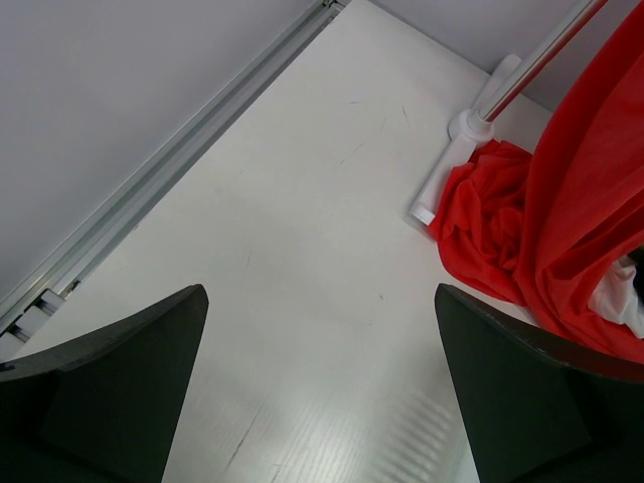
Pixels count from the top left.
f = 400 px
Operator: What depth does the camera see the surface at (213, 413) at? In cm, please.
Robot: 35.8 cm.
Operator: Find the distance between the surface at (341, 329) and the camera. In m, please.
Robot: Roughly 0.413 m.
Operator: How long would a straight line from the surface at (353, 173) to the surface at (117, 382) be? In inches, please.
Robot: Roughly 17.1 in in a straight line.
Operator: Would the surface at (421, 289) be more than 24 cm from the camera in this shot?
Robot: yes
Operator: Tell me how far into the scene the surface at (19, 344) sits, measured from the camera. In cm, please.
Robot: Maybe 35.5 cm.
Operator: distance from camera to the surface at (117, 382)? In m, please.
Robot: Estimated at 0.087 m.
